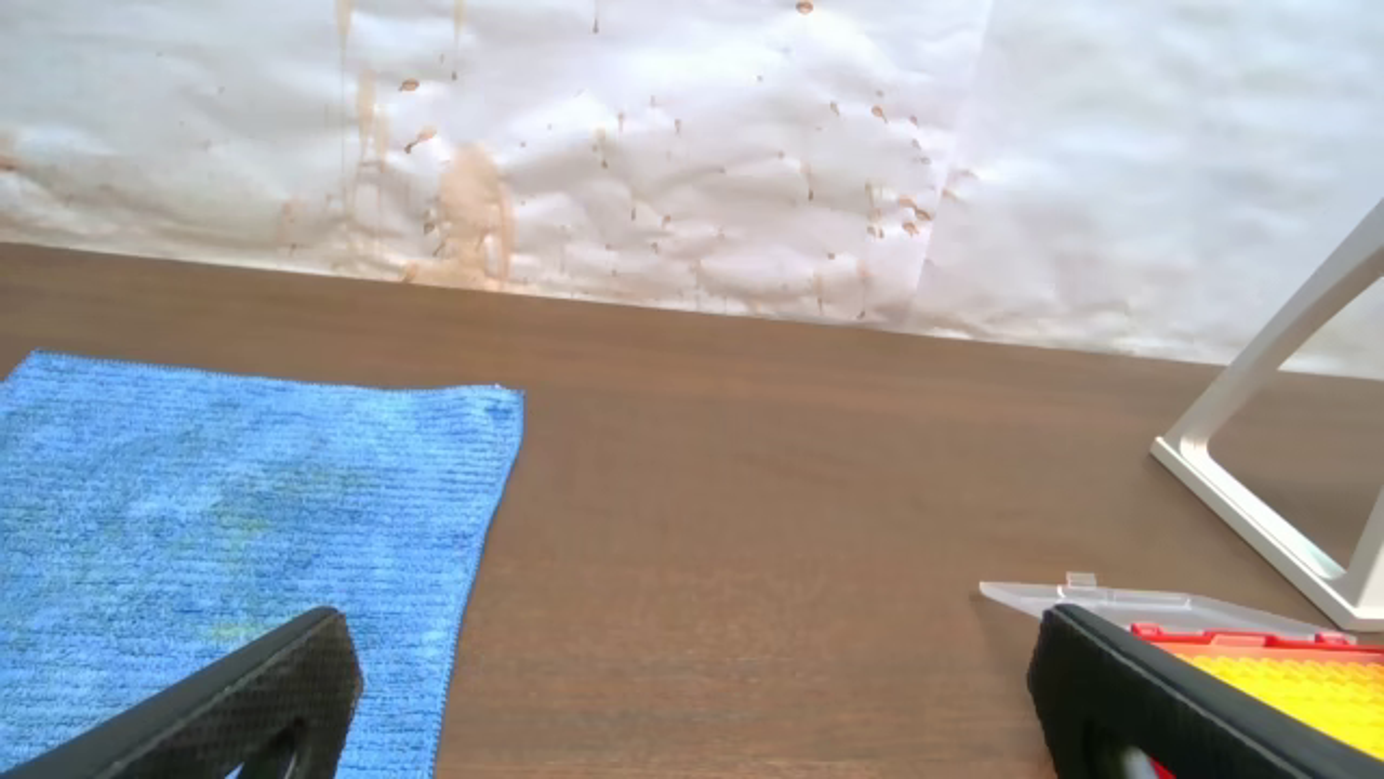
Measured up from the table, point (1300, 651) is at 59 mm.
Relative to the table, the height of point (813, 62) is 210 mm.
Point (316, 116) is 126 mm above the table.
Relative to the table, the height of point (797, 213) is 94 mm.
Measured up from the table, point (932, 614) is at 0 mm.
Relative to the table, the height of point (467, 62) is 177 mm.
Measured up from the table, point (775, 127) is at 160 mm.
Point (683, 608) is 0 mm above the table.
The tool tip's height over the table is 169 mm.
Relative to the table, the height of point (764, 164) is 130 mm.
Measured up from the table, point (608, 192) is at 93 mm.
